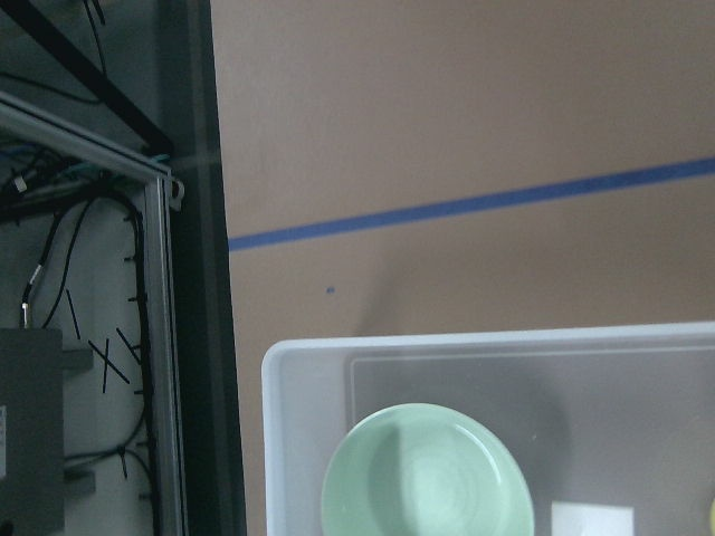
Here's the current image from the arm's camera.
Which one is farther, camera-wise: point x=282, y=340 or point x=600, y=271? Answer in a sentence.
Looking at point x=282, y=340 and point x=600, y=271, the one further back is point x=282, y=340.
